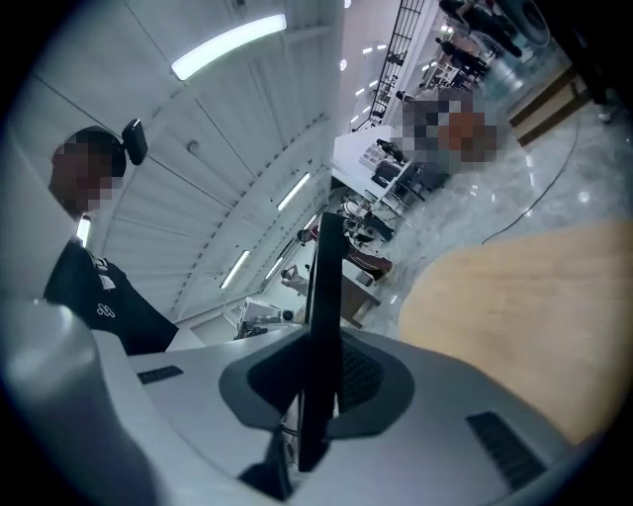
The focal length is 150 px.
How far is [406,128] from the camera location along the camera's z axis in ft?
9.367

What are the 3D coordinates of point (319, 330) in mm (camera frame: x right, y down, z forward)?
(1, 47, 84)

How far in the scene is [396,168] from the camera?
283.2 cm

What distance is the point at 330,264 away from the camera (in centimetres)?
9.8

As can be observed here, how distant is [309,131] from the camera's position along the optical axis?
2323 millimetres

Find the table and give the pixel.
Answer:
[513,306]

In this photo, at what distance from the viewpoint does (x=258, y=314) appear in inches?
8.83

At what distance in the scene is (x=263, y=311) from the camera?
22.9 centimetres

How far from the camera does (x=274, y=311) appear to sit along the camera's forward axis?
235mm

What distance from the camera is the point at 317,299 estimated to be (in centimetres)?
9.1

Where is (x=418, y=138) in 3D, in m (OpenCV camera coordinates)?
(2.068, -2.354, 2.310)
